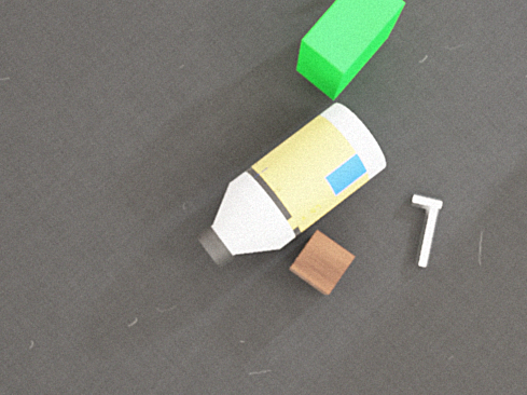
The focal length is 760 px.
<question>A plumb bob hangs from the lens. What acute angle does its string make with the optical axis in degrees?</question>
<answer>8</answer>
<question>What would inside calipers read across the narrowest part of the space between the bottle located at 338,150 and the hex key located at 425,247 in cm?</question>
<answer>3</answer>
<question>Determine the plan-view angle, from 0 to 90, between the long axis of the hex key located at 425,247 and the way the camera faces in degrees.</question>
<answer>9</answer>
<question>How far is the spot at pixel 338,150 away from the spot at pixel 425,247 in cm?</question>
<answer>11</answer>
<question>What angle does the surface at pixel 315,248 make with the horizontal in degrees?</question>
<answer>0</answer>
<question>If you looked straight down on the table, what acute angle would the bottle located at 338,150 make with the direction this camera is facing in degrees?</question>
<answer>48</answer>
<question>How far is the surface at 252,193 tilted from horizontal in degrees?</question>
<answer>22</answer>
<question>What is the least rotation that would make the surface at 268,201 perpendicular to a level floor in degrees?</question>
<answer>89</answer>
